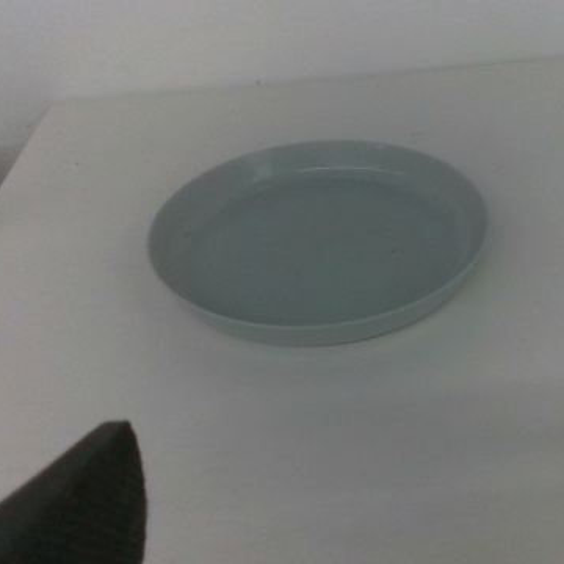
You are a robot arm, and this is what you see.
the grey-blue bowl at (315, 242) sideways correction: 0.7 in to the left
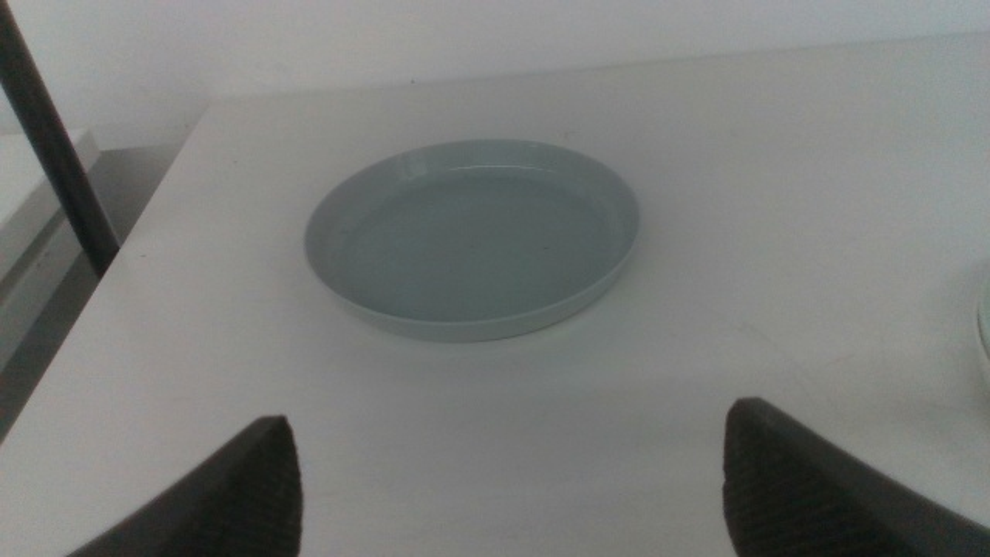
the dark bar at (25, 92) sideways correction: 9.8 in to the left
